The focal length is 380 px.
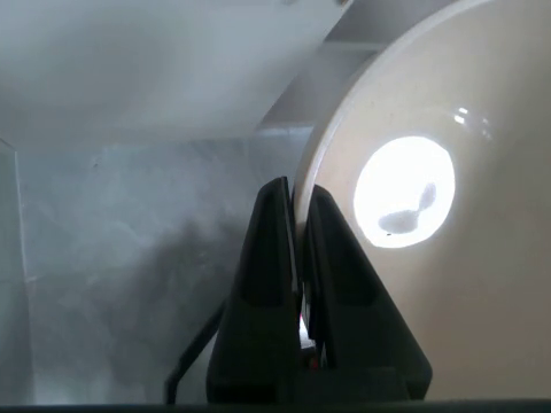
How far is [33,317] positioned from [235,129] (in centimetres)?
51.6

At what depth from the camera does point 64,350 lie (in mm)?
689

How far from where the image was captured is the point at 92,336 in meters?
0.704

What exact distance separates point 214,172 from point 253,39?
449 mm

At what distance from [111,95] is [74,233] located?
0.362m

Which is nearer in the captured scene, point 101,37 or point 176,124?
point 101,37

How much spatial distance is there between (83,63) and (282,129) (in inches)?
20.74

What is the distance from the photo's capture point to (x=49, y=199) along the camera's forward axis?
0.691m

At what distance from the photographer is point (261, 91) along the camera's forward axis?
534mm

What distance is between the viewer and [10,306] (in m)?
0.605

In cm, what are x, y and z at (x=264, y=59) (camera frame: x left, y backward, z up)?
(1.3, -42.8, 16.9)

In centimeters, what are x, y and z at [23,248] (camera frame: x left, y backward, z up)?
(46.7, -67.4, -7.8)

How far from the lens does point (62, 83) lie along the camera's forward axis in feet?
1.304

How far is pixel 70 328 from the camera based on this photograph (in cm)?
69.3

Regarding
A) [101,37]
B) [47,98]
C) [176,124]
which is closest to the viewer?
[101,37]

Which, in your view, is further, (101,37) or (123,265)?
(123,265)

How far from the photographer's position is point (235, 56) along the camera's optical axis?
0.408 m

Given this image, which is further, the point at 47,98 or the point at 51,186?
the point at 51,186

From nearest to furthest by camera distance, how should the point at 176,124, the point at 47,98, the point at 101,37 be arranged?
the point at 101,37, the point at 47,98, the point at 176,124

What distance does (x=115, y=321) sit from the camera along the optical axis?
71.8cm

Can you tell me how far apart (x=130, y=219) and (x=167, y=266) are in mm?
120

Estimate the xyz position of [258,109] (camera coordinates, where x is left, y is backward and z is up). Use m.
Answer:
(0.028, -0.616, 0.160)

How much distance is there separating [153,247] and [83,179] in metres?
0.187
